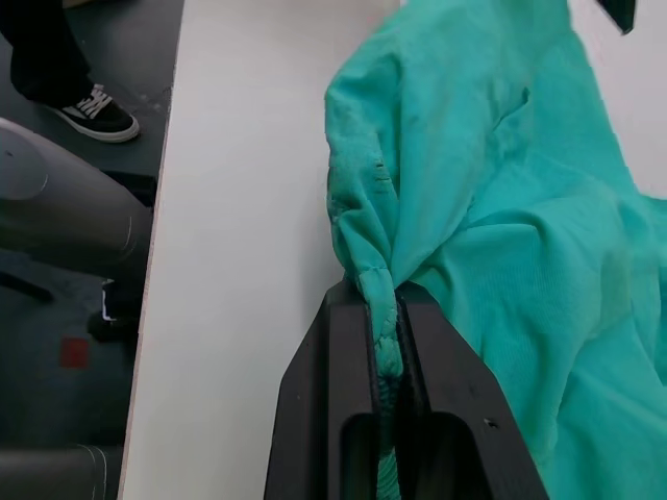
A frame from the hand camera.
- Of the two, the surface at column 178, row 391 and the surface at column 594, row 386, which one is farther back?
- the surface at column 178, row 391
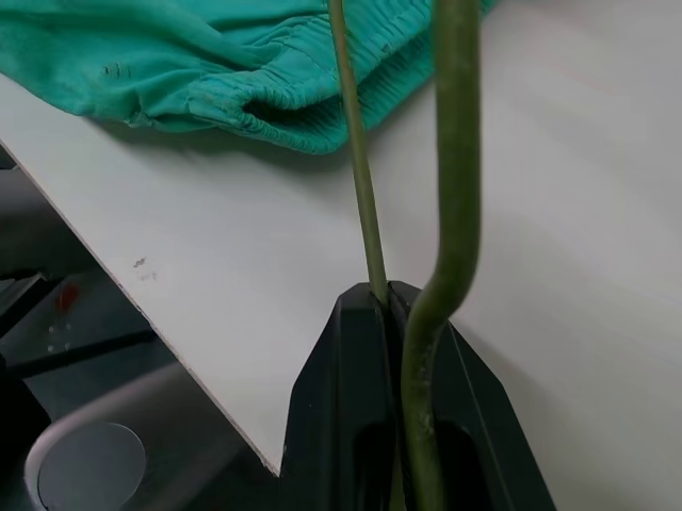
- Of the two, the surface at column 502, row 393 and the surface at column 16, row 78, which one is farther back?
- the surface at column 16, row 78
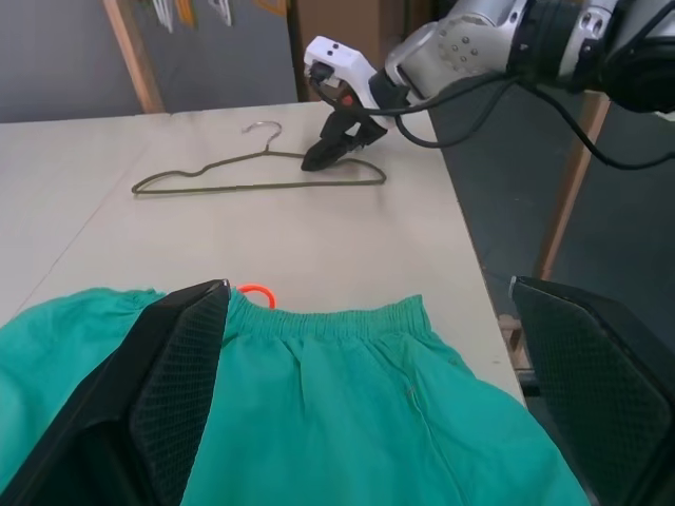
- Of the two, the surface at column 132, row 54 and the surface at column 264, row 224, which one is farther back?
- the surface at column 132, row 54
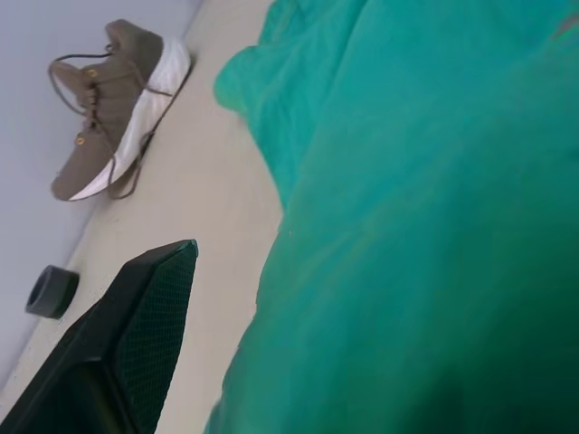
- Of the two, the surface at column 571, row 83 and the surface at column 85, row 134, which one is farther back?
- the surface at column 85, row 134
